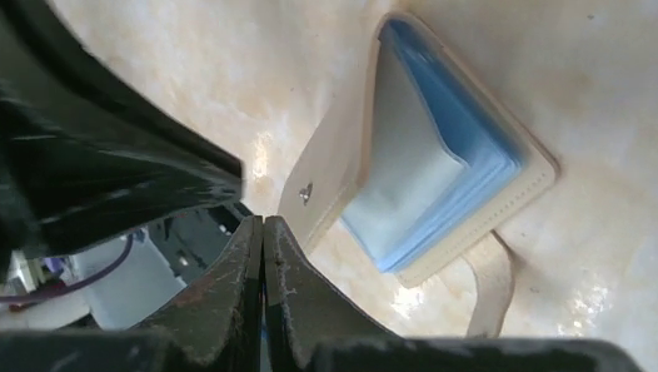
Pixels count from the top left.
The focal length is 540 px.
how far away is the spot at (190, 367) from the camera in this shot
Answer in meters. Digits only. 0.040
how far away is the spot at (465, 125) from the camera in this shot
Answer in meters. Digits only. 0.184
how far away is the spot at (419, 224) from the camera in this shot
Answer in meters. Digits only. 0.216
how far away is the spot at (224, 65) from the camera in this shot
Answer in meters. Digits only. 0.311
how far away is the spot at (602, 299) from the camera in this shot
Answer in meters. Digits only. 0.189
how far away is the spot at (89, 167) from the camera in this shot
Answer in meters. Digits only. 0.178
